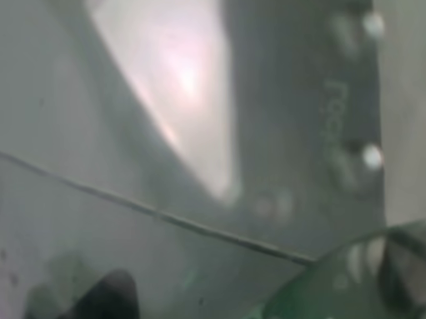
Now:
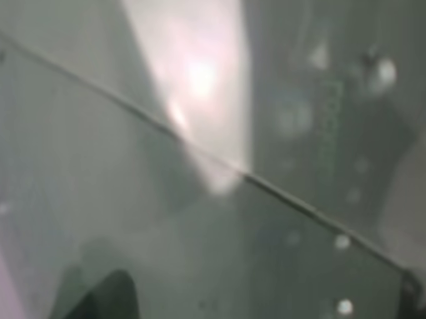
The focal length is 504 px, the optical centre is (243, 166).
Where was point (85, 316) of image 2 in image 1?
on the gripper
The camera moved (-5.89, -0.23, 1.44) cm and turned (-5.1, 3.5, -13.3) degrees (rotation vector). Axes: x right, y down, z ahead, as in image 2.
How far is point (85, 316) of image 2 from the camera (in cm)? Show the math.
In image 1: it moves with the camera, so can't triangulate
Depth by eye ≈ 9.8 cm
